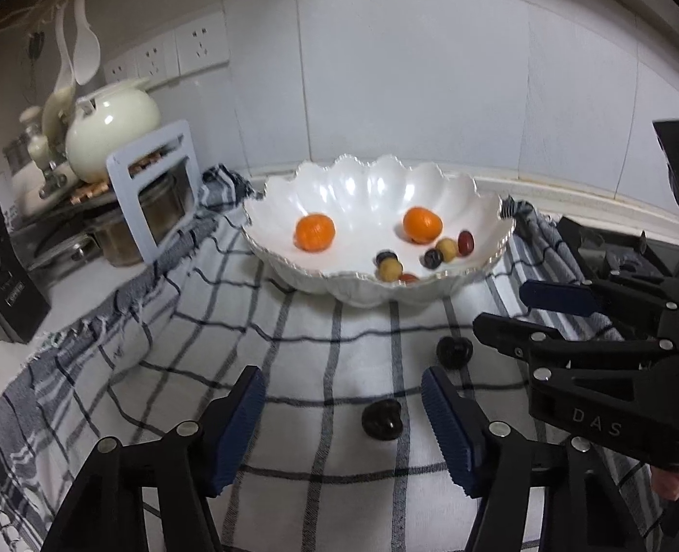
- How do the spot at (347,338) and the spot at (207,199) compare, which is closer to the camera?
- The spot at (347,338).
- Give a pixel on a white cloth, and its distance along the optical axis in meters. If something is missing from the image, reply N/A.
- (298,352), 0.24 m
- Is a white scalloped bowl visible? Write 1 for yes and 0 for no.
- 1
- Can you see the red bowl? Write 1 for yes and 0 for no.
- 0
